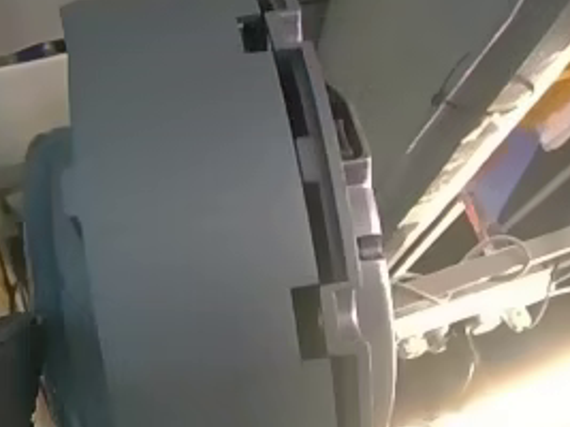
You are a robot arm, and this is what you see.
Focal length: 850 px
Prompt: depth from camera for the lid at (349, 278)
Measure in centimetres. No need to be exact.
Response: Roughly 10 centimeters from the viewpoint.

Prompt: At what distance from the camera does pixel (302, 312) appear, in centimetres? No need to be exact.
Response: 10 centimeters from the camera.

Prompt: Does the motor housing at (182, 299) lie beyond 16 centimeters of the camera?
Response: No.

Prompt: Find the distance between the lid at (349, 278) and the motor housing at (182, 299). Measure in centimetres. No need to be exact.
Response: That's roughly 2 centimeters.

